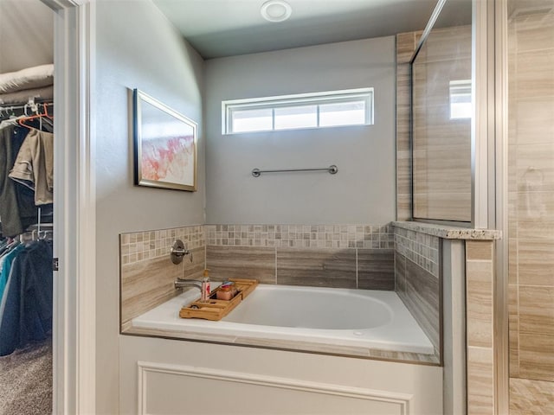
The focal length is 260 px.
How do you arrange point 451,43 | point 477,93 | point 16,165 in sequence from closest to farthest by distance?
point 477,93 → point 451,43 → point 16,165

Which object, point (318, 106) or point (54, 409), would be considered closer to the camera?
point (54, 409)

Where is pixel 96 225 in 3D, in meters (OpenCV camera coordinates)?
(-0.82, 0.08, 1.19)

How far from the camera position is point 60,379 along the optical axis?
3.61 feet

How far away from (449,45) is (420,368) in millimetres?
1588

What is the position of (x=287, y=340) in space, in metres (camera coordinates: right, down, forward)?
(0.05, 0.61, 1.19)

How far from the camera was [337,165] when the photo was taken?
1997mm

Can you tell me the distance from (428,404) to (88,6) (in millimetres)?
2208

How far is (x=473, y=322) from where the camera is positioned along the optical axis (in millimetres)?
954

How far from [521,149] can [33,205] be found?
109 inches

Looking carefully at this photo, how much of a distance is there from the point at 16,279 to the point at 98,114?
1.25 metres

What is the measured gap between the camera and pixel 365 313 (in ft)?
5.78

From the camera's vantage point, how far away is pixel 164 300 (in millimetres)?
1618

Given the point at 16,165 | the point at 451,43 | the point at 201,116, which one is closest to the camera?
the point at 451,43

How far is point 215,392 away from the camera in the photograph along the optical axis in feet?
3.89

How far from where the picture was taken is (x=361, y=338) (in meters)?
1.16

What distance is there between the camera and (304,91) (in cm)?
205

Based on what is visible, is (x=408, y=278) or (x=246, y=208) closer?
(x=408, y=278)

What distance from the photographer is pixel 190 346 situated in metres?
1.22

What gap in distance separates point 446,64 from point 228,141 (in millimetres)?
1546

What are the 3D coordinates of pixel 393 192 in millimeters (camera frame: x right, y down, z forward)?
(863, -112, 1933)

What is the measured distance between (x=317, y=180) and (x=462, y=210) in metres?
1.02

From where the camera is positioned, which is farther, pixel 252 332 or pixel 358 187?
pixel 358 187
